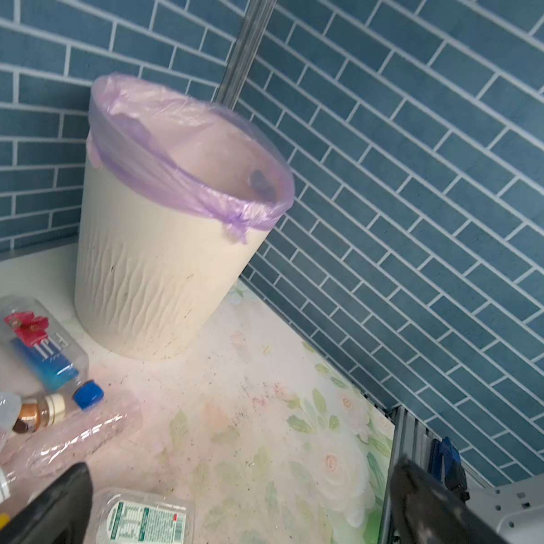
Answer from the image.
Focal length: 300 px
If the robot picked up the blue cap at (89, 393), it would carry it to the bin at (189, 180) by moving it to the right in the frame.
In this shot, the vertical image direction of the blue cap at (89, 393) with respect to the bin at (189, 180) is down.
